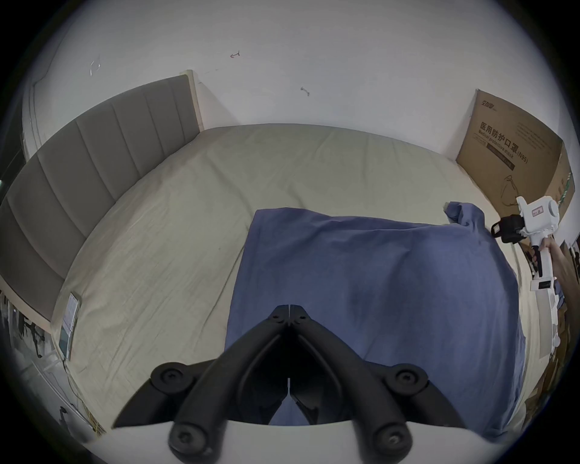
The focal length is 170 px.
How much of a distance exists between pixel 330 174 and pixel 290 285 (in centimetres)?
29.3

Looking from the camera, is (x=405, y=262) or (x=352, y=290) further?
(x=405, y=262)

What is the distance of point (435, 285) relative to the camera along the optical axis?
20.4 cm

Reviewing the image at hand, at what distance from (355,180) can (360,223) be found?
0.148 m

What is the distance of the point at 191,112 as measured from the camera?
0.656 metres

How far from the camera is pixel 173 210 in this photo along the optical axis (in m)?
0.328

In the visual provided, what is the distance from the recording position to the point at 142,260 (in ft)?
0.794

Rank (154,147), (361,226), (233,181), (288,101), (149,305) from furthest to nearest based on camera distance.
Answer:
(288,101)
(154,147)
(233,181)
(361,226)
(149,305)

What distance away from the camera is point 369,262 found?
0.785ft

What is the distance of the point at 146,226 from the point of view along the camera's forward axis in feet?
0.976

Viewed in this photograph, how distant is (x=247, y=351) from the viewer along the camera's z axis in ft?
0.200

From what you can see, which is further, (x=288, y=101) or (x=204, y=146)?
(x=288, y=101)

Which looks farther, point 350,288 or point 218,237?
point 218,237

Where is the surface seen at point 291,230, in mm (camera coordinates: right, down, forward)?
(2, -4, 282)

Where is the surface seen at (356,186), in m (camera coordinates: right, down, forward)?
(0.150, -0.106, 0.367)

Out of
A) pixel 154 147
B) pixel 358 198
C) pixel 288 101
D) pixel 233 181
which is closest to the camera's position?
pixel 358 198

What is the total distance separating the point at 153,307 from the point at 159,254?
10.3 cm

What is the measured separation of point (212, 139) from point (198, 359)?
78.6 cm

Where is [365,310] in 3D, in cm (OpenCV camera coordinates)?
(9.7, 10.0, 19.4)

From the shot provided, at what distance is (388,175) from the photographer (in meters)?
0.410

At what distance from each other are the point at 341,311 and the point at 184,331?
20.7cm

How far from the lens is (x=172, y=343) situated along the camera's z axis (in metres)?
0.159

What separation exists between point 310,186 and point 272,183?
3.34 inches
